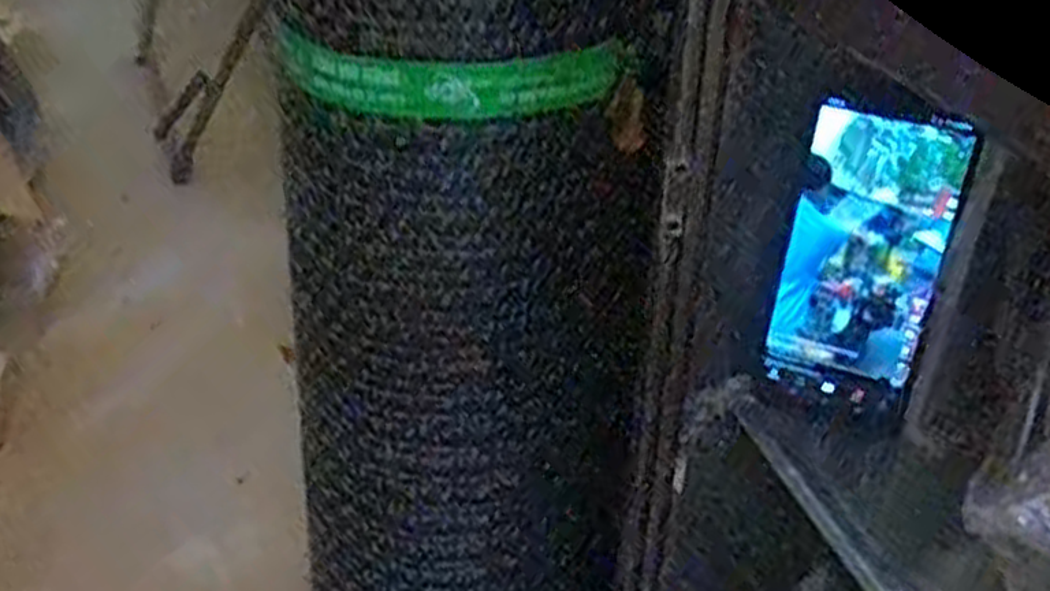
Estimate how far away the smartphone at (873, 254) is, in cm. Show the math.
Opposite edges: (903, 119), (825, 400)
Actual span parallel to the image plane ≈ 14.0 cm
Span in pixels = √((903 − 825)² + (400 − 119)²) = 292 px
Focal length ≈ 1050 px
Distance from the camera = focal length × actual span / span in pixels = 1050 × 14.0 / 292 = 50.3 cm
